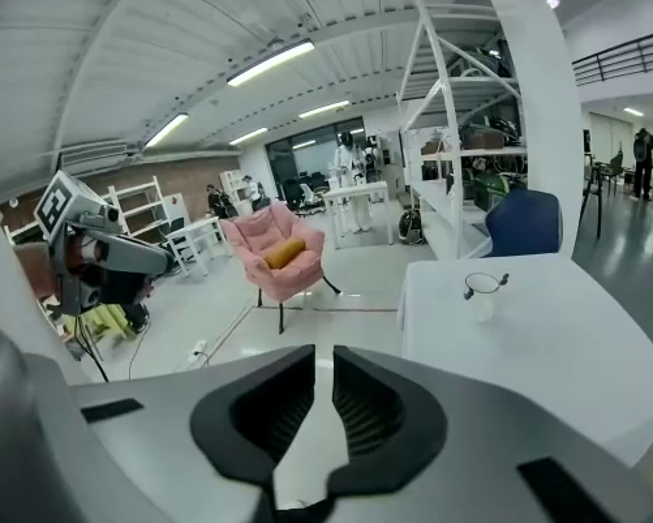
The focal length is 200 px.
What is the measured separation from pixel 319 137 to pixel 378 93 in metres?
1.975

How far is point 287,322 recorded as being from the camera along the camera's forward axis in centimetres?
161.1

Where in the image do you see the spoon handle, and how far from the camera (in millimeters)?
(503, 279), 332 millimeters

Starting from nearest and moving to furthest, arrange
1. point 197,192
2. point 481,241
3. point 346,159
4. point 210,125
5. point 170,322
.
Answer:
point 481,241 → point 170,322 → point 346,159 → point 210,125 → point 197,192

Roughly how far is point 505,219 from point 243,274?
2.885 meters

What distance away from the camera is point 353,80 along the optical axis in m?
3.245

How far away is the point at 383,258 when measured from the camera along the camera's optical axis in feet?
7.351

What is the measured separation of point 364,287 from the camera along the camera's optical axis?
183.0 centimetres

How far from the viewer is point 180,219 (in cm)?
360.2

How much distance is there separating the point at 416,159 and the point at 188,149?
6442 mm

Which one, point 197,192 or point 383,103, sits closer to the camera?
point 383,103

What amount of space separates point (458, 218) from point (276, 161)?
538.5 centimetres

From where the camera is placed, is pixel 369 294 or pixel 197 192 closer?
pixel 369 294

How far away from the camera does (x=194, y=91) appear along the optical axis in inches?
87.15

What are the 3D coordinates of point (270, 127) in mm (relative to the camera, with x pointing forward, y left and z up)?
(4739, 1594, 3765)

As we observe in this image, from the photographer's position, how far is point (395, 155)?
4.810 meters

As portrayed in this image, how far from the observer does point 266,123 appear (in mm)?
4664

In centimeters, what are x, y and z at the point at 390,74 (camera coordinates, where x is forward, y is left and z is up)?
(308.2, -136.2, 398.1)
